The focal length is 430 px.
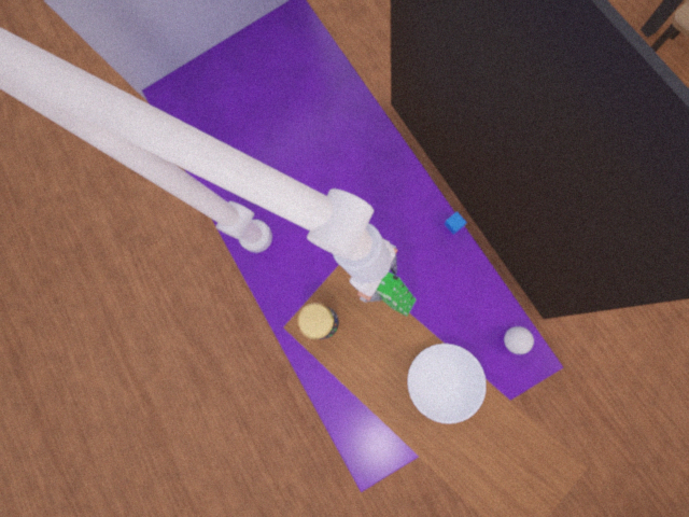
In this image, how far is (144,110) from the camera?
0.424 meters

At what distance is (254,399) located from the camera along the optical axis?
1833 mm

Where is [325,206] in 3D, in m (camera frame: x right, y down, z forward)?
(-0.021, -0.057, 0.471)

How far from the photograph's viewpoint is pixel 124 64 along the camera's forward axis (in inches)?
41.85

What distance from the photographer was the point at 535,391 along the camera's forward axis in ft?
5.631

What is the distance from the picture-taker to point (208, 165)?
17.33 inches

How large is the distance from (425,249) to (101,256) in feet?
5.566

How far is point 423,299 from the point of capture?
0.972 m

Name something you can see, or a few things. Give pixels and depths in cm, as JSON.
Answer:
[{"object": "box", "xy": [395, 294], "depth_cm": 76.0}, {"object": "ball", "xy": [519, 340], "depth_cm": 88.0}, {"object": "bowl", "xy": [447, 383], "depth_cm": 92.9}, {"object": "can", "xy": [318, 321], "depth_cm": 87.9}]

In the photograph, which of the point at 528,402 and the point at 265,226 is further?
the point at 528,402

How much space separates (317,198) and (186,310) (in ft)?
5.405

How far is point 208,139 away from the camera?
442mm

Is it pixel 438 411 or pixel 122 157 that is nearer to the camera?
pixel 122 157

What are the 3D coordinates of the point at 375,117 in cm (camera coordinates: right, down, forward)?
(7.6, -35.0, 106.9)

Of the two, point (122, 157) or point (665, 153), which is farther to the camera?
point (665, 153)

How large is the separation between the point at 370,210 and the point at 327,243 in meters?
0.066

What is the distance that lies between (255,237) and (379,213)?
295mm

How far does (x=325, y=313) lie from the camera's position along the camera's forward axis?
880 mm
